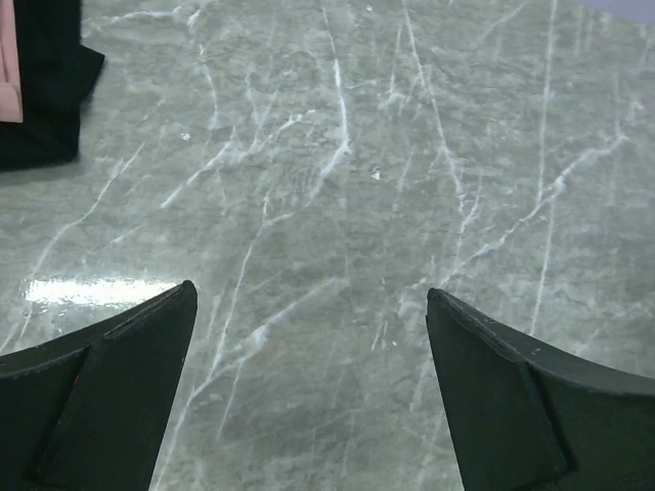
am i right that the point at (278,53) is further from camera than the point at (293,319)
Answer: yes
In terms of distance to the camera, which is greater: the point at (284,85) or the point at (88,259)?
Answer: Farther: the point at (284,85)
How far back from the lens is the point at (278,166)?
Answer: The camera is 361 mm from the point at (278,166).
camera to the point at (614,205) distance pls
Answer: 480 mm.
